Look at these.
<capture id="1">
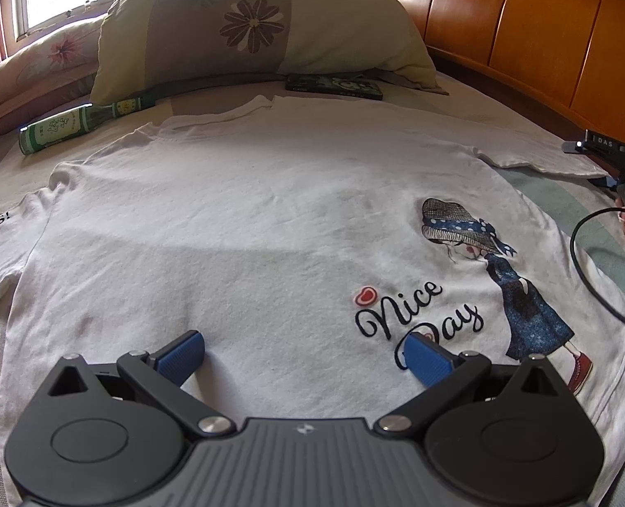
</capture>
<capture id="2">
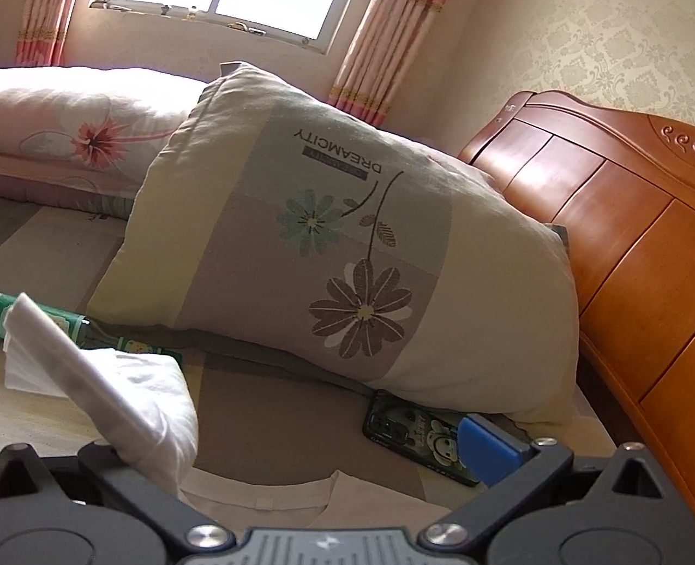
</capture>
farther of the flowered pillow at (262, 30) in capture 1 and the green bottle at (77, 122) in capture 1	The flowered pillow
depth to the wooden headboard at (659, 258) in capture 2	27.0 inches
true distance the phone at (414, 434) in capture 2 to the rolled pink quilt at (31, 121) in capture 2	27.8 inches
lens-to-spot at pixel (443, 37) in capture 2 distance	78.9 inches
